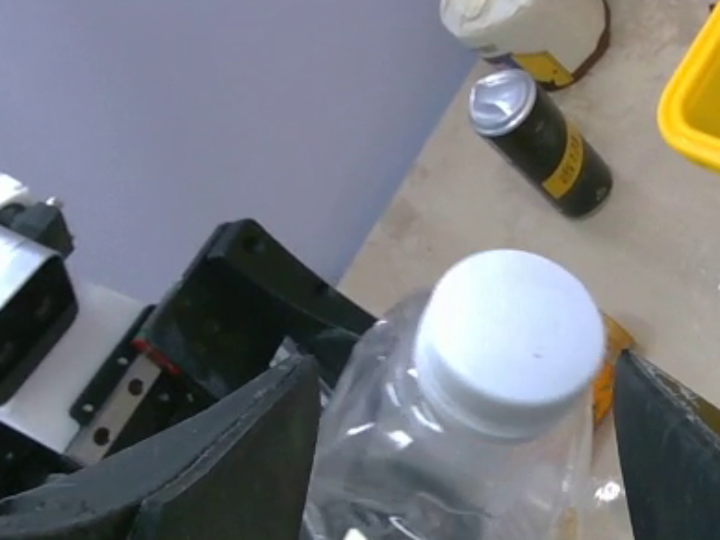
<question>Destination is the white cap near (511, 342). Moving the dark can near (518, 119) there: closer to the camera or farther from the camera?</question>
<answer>closer</answer>
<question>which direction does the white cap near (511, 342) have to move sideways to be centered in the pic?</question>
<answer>left</answer>
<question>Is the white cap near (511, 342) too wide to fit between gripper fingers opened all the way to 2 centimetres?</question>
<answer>Yes</answer>
